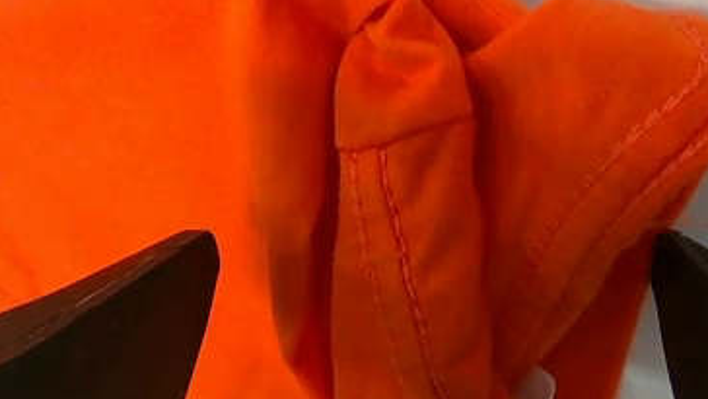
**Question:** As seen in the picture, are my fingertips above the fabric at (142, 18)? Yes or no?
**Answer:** no

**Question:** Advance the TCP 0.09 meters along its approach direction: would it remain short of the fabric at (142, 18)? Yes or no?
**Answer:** no

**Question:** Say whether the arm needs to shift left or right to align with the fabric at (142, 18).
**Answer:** left

